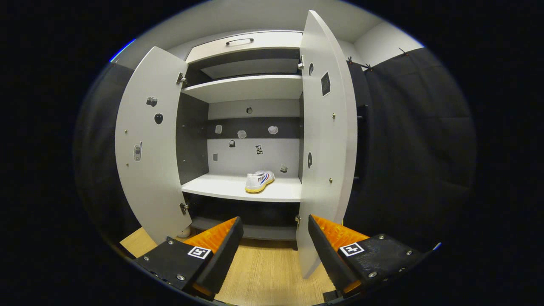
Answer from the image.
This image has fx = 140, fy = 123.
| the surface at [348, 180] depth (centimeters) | 13.5 |
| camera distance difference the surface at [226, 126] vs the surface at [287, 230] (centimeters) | 20.3 |
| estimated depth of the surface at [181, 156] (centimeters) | 49.1 |
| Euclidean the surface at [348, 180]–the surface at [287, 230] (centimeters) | 48.3 |
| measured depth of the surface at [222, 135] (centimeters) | 70.1 |
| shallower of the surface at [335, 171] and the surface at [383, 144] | surface at [335, 171] |
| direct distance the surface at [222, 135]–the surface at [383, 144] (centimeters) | 101.1 |
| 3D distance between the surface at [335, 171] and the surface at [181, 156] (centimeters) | 58.7 |
